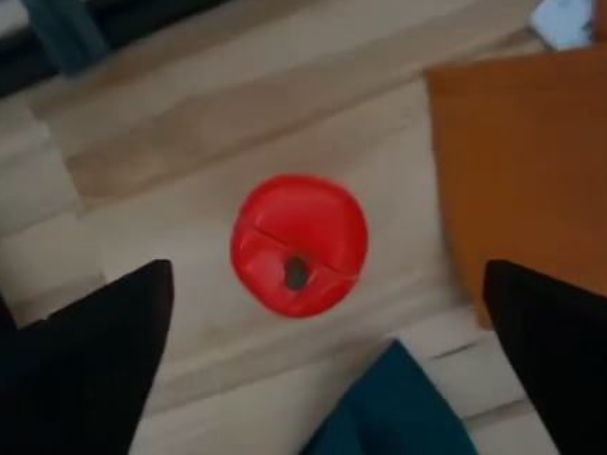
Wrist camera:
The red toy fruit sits 6 centimeters from the gripper's fingertips.
